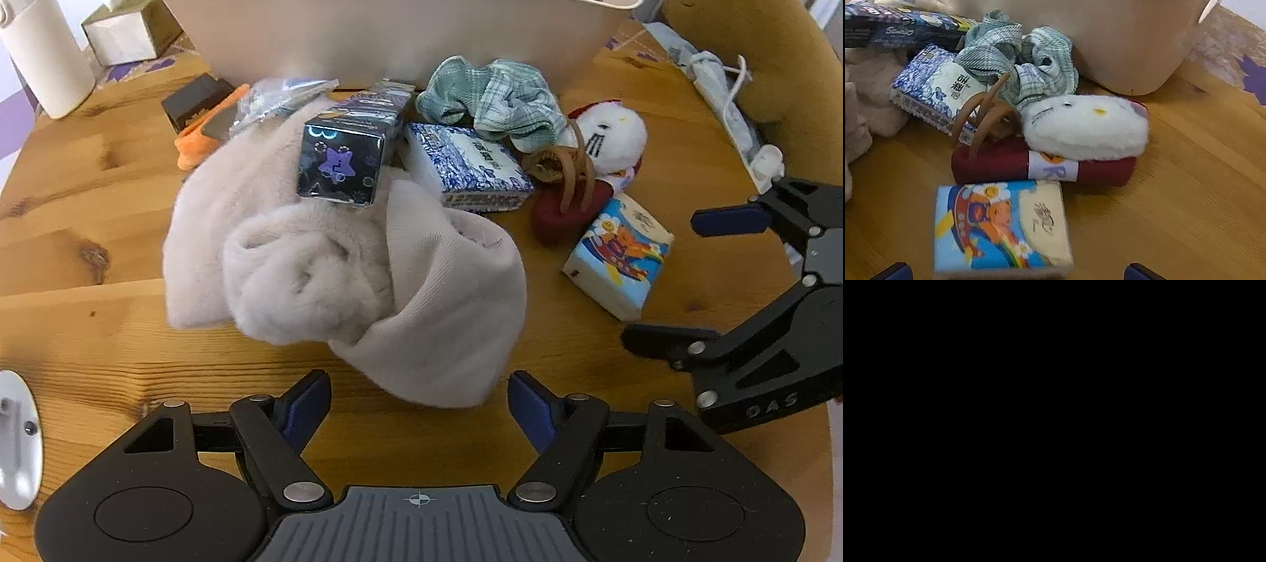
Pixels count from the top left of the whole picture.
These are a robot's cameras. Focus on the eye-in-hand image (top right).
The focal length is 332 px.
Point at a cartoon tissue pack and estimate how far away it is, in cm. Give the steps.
Position in the image: (1001, 231)
Opposite edges: (934, 234), (1066, 228)
Apparent size = sqrt((1066 - 934)^2 + (234 - 228)^2) = 132 px
True size: about 6.5 cm
Distance from the camera = focal length * true size / apparent size = 332 * 6.5 / 132 = 16.3 cm
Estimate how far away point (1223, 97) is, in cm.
24.7
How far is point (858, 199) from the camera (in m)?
0.19
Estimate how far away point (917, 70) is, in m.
0.19
